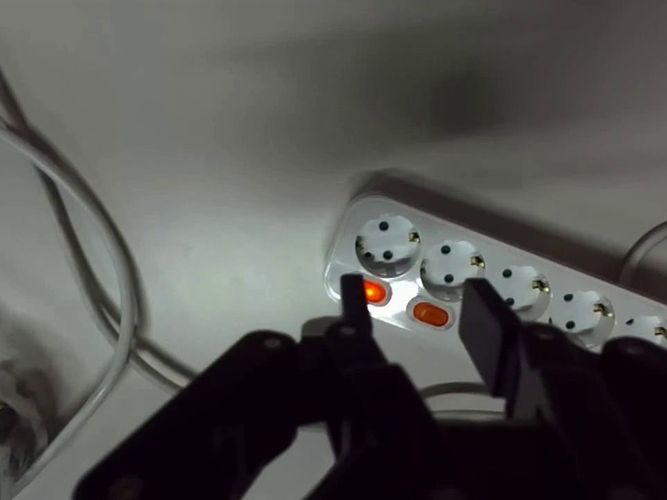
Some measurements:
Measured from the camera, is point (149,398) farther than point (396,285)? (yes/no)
yes
